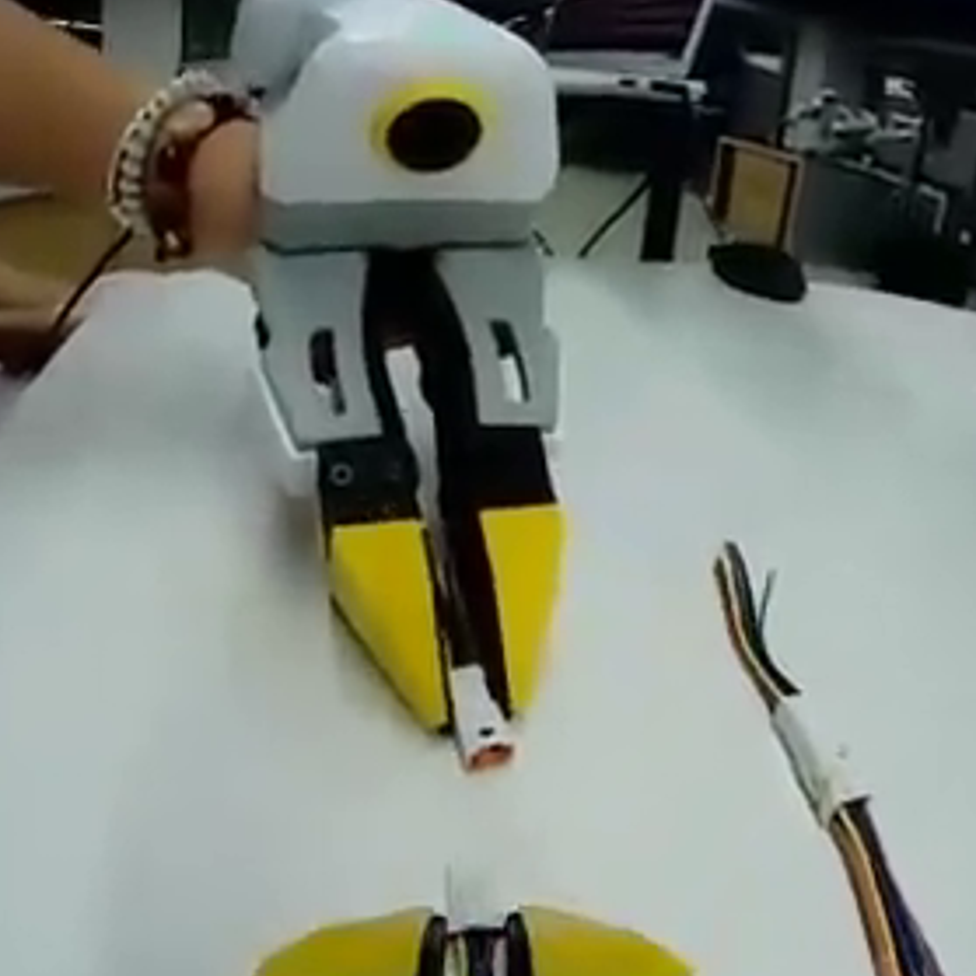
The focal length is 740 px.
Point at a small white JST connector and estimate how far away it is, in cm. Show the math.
Pixel: (477, 722)
Edges: (458, 665), (491, 765)
Span in the image = sqrt((491 - 458)^2 + (765 - 665)^2) = 105 px
Physical span ≈ 2.4 cm
Depth = focal length * physical span / span in the image = 740 * 2.4 / 105 = 16.9 cm
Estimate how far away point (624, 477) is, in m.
0.264
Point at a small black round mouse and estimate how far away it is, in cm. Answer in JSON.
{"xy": [757, 267], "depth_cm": 49.0}
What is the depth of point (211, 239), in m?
0.212
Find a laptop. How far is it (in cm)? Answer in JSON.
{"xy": [624, 29], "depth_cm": 48.9}
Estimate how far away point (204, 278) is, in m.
0.475
